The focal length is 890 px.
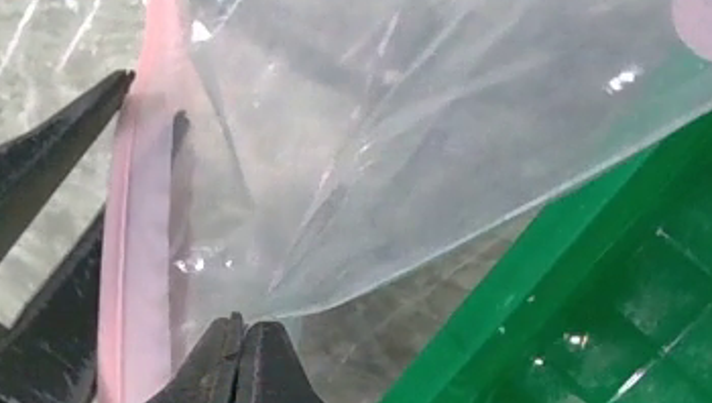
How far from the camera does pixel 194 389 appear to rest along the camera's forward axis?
0.342ft

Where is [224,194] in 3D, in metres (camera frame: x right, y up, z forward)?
(-0.035, 0.002, 0.231)

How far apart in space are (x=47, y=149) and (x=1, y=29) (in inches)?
8.40

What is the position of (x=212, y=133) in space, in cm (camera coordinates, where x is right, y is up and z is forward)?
(-4.0, 1.9, 24.1)

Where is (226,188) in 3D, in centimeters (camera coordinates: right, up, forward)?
(-3.5, 0.3, 23.2)

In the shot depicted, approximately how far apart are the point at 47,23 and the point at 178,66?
168mm

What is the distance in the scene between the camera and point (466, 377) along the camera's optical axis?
25.7 centimetres

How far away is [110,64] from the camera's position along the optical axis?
1.211 ft

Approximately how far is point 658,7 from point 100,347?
0.590ft

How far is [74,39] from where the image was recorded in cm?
37.8

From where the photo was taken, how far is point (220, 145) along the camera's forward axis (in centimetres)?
24.0

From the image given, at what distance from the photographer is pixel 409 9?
29.6 centimetres

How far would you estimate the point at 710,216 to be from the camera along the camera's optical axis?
0.262m

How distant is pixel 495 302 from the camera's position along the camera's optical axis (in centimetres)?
23.3

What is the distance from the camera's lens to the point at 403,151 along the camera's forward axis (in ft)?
0.894

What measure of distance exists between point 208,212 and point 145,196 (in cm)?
1.8
